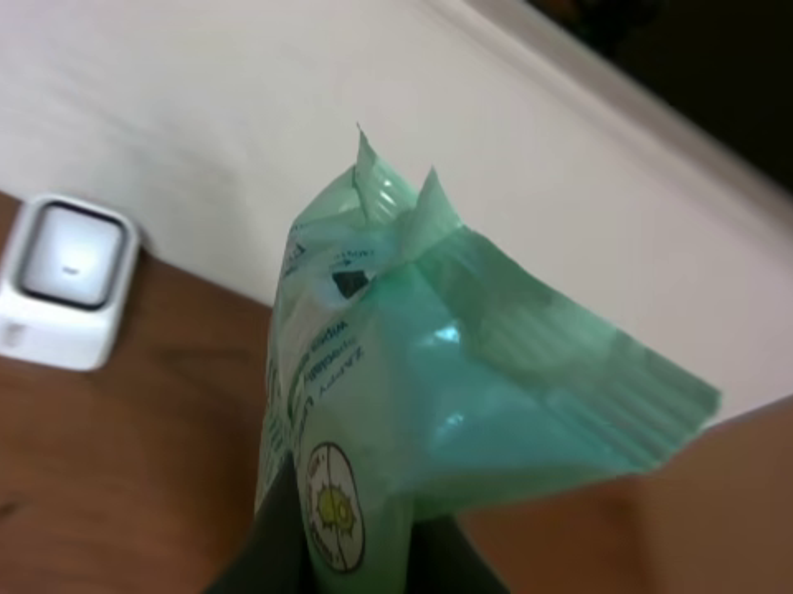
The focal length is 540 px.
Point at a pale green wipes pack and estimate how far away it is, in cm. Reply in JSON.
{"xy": [468, 396], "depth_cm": 6.6}
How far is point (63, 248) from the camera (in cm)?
43.3
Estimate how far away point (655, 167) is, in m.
0.426
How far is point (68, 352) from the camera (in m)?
0.437
